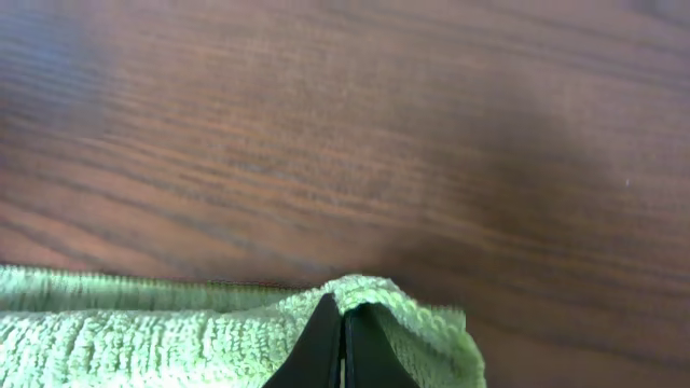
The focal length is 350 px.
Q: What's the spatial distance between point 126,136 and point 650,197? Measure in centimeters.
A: 25.2 centimetres
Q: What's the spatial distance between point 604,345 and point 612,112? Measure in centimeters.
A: 11.9 centimetres
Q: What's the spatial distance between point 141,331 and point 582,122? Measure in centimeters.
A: 22.3 centimetres
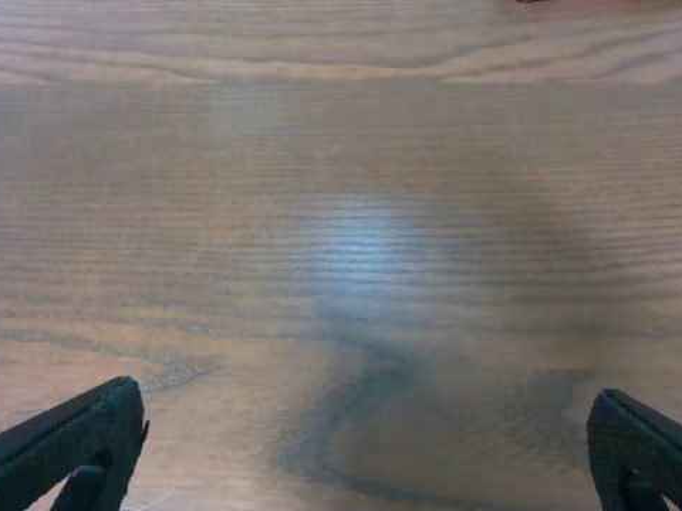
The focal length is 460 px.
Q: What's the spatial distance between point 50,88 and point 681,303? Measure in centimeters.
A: 36.8 centimetres
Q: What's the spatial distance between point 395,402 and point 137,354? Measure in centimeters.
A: 11.1 centimetres
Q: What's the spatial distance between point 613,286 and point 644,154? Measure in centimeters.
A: 9.0 centimetres
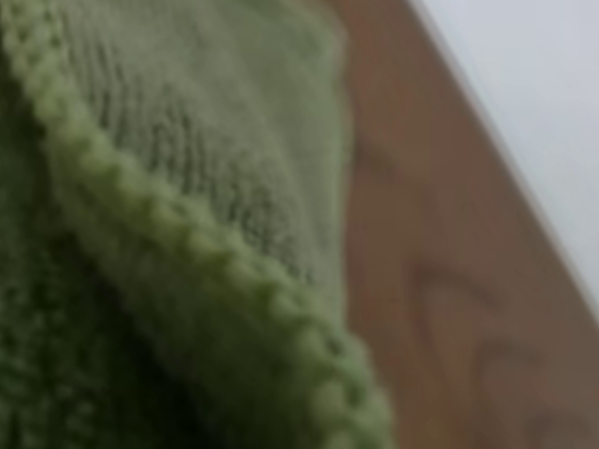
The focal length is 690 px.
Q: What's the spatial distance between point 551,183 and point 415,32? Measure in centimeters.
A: 16.8 centimetres
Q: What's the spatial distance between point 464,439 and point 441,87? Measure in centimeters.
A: 23.2 centimetres
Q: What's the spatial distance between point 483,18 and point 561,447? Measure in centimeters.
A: 35.9 centimetres
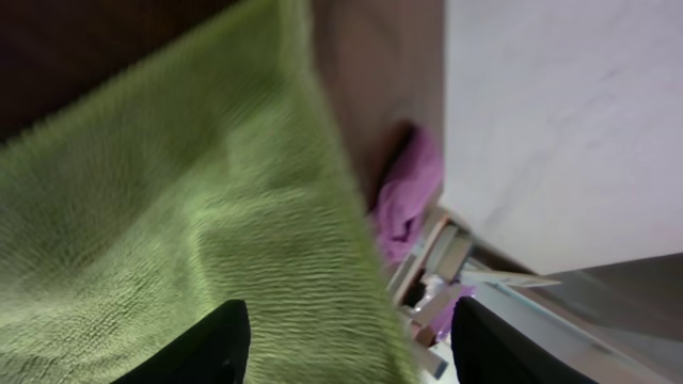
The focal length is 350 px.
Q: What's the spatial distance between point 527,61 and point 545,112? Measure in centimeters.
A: 8.2 centimetres
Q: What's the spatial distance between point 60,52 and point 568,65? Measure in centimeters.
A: 35.3 centimetres
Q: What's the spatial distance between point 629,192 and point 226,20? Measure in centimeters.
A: 51.0 centimetres
